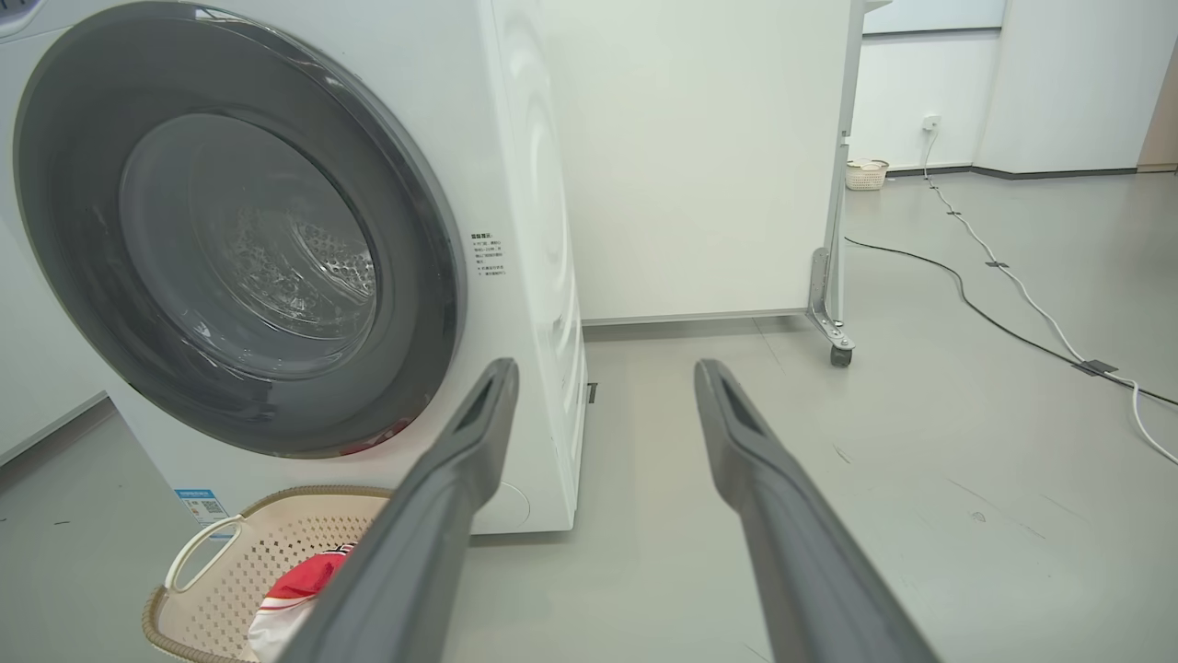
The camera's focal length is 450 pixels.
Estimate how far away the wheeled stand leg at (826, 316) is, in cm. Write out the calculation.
Actual span ≈ 25.9 cm
Endpoints: (812, 263), (840, 366)
Apparent span = √((840 − 812)² + (366 − 263)²) = 107 px
Depth = focal length × actual span ÷ apparent span = 450 × 25.9 ÷ 107 = 108.9 cm
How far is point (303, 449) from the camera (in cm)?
56.2
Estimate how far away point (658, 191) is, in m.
1.017
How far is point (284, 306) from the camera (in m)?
0.572
